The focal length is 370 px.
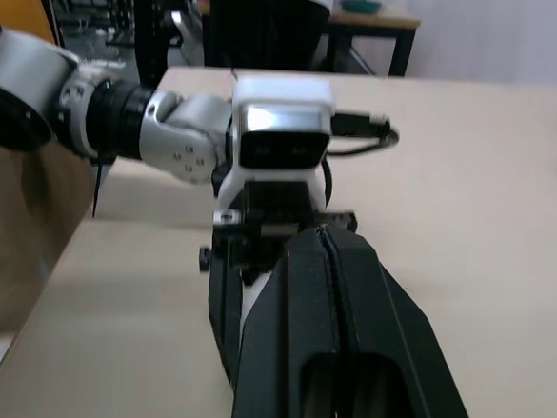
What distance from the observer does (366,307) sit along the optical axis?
0.207ft

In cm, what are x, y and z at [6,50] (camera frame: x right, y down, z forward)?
(-18.9, -11.0, 26.0)

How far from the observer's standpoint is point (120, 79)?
0.284 metres

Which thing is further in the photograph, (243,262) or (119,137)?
(119,137)

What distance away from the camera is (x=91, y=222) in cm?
32.1

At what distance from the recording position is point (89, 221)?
12.65 inches

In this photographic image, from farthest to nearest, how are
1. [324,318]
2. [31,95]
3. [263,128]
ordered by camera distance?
[31,95]
[263,128]
[324,318]

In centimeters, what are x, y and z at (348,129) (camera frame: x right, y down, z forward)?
(3.4, -3.9, 18.3)

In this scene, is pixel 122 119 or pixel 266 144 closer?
pixel 266 144

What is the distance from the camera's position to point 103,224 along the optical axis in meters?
0.319

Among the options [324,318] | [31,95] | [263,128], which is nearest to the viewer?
[324,318]

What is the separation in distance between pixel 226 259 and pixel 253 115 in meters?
0.073

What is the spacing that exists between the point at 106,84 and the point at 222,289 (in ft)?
0.616

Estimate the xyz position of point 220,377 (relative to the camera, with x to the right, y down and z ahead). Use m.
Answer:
(-0.031, 0.091, 0.199)

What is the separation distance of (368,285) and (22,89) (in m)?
0.287

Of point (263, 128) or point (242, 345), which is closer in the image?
point (242, 345)

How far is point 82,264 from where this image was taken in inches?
10.77

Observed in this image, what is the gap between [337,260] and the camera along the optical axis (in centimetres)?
7.2

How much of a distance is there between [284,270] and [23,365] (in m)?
0.207

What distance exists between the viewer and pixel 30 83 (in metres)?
0.261

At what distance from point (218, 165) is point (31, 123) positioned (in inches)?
5.30

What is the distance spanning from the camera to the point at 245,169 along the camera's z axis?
7.69 inches

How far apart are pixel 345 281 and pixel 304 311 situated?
0.010 meters
